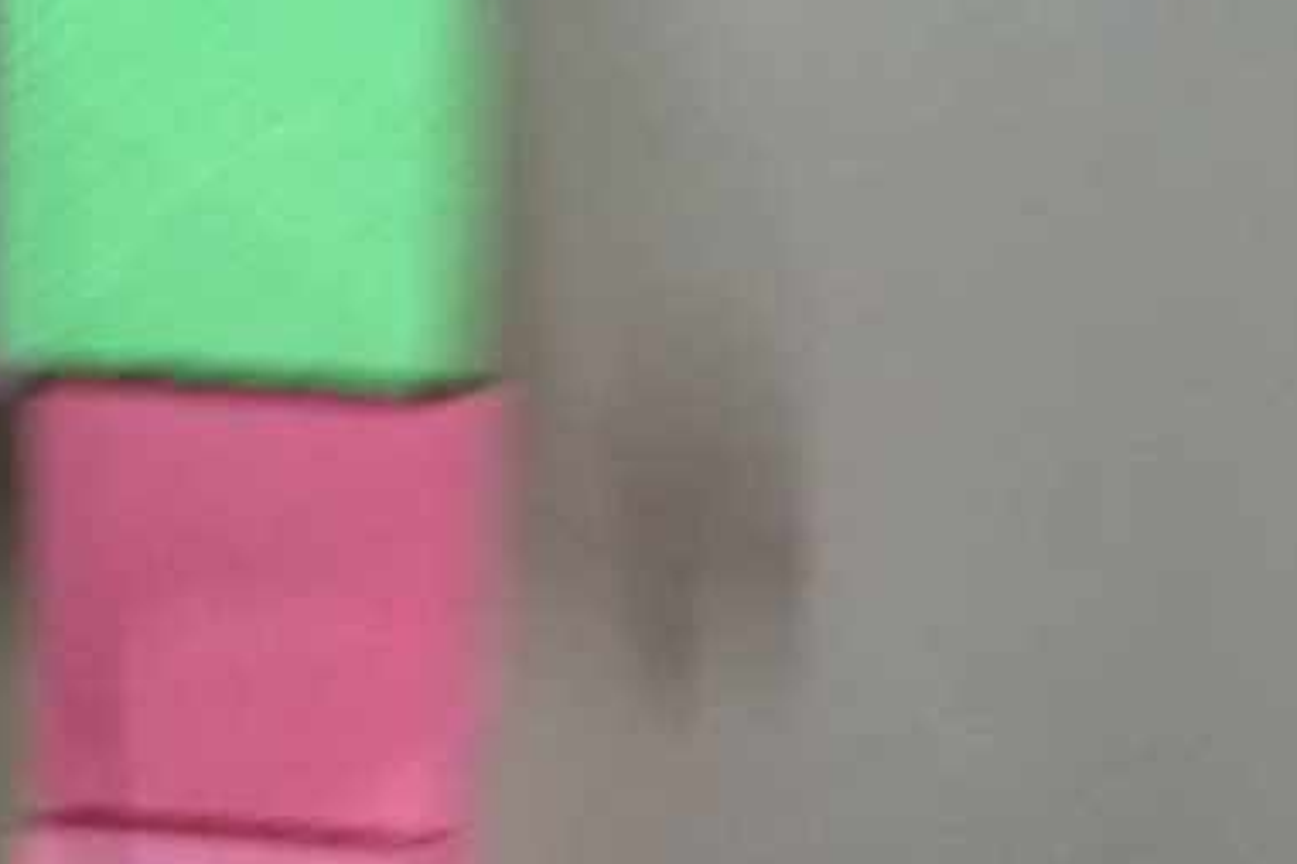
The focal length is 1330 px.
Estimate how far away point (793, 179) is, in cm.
22.4
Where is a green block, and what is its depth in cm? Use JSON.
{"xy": [240, 80], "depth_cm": 17.0}
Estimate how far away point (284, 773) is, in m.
0.183
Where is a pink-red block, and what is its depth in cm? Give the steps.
Position in the image: (257, 568)
Opposite edges: (255, 826), (263, 396)
Size in the image = √((263 − 255)² + (826 − 396)²) = 430 px
True size ≈ 6.0 cm
Depth = focal length × true size ÷ size in the image = 1330 × 6.0 ÷ 430 = 18.6 cm
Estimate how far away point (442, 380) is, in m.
0.185
